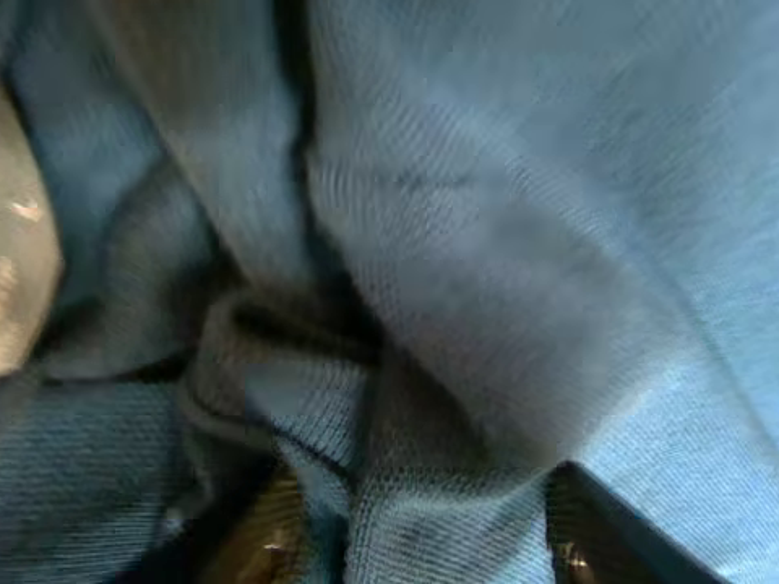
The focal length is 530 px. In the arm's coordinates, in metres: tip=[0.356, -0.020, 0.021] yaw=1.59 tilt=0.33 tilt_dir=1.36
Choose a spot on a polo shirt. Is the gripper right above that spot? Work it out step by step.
Polo shirt: pixel (589, 211)
Spot straight below the gripper: (423, 479)
Offset right in the picture ≈ 0.041 m
Offset up in the picture ≈ 0.038 m
Picture right, in the arm's axes = (cos(yaw), sin(yaw)) = (cos(1.59), sin(1.59)) = (-0.019, 1.000)
Picture up, in the arm's axes = (-sin(yaw), cos(yaw)) = (-1.000, -0.019)
Move = offset right * picture right + offset up * picture up = 0.041 * (-0.019, 1.000) + 0.038 * (-1.000, -0.019) = (-0.039, 0.040) m
New position = tip + move = (0.356, -0.020) + (-0.039, 0.040) = (0.317, 0.020) m
Length of the move = sqrt((-0.039)^2 + 0.040^2) = 0.056 m
Lined up (within 0.02 m)? 0.056 >= 0.02, so no
